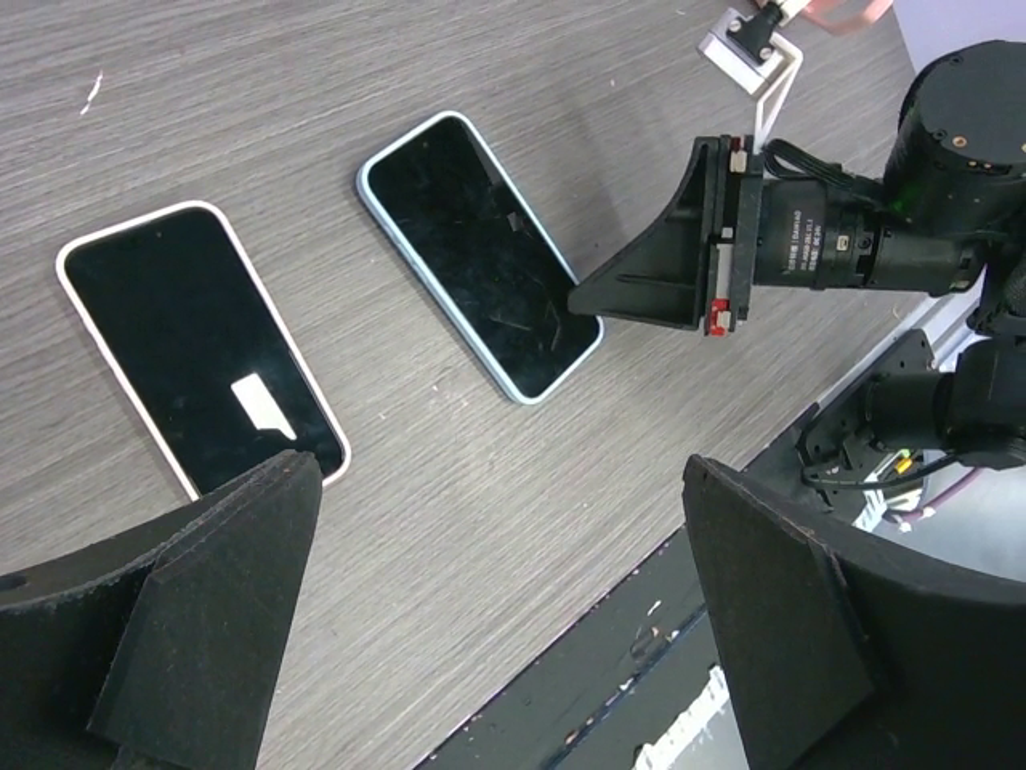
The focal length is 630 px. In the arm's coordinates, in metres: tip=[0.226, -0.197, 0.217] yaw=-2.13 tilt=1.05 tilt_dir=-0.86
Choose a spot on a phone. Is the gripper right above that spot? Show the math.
Phone: at (436, 188)
Going straight down, the gripper lands at: (331, 459)
Gap right in the image ≈ 0.053 m
Gap up in the image ≈ 0.150 m
Image right, in the arm's axes = (cos(yaw), sin(yaw)) = (cos(-2.13), sin(-2.13)) = (-0.531, -0.848)
Image up, in the arm's axes = (-sin(yaw), cos(yaw)) = (0.848, -0.531)
Move = gap right × image right + gap up × image up = 0.053 × (-0.531, -0.848) + 0.150 × (0.848, -0.531) = (0.099, -0.125) m
Target = tip + move = (0.226, -0.197) + (0.099, -0.125) = (0.325, -0.322) m
Distance to move = √(0.099² + (-0.125)²) = 0.159 m
Lined up (within 0.02 m)? 0.159 ≥ 0.02, so no
